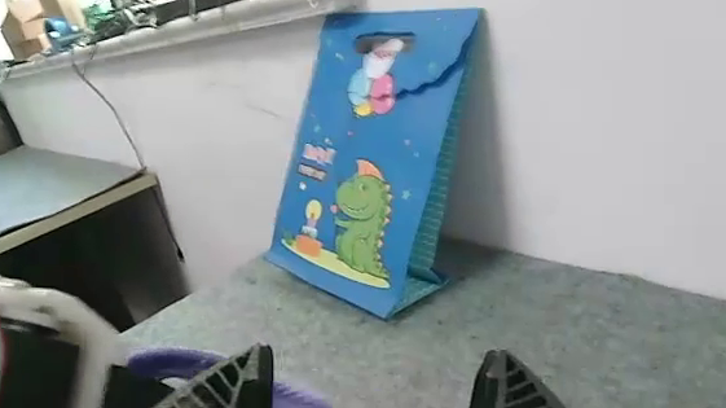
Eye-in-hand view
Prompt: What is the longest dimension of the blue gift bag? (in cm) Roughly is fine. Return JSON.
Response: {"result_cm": 27}

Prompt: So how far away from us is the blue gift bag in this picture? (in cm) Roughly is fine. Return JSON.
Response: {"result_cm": 52}

